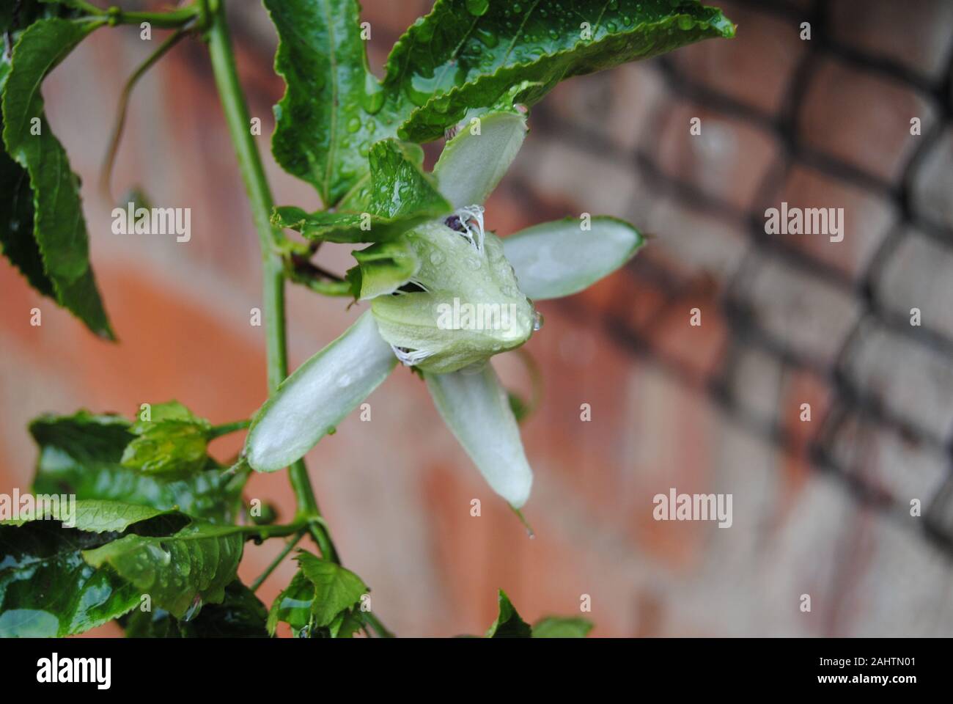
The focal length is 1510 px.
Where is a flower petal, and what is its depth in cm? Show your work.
Location: (317, 397)
Edges: (248, 463), (378, 336)
Apparent size = √((378 − 248)² + (463 − 336)²) = 182 px
Actual size ≈ 2.9 cm
Distance from the camera = focal length × actual size ÷ apparent size = 1510 × 2.9 ÷ 182 = 24.1 cm
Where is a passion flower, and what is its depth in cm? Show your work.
Location: (447, 312)
Edges: (276, 469), (524, 111)
Apparent size = √((524 − 276)² + (469 − 111)²) = 436 px
Actual size ≈ 6.8 cm
Distance from the camera = focal length × actual size ÷ apparent size = 1510 × 6.8 ÷ 436 = 23.6 cm
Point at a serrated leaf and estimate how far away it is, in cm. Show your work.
Location: (105, 478)
Edges: (34, 438), (237, 507)
Apparent size = √((237 − 34)² + (507 − 438)²) = 214 px
Actual size ≈ 4.0 cm
Distance from the camera = focal length × actual size ÷ apparent size = 1510 × 4.0 ÷ 214 = 28.2 cm
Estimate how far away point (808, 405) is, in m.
0.41
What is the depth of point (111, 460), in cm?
28.3
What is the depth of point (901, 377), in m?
0.38
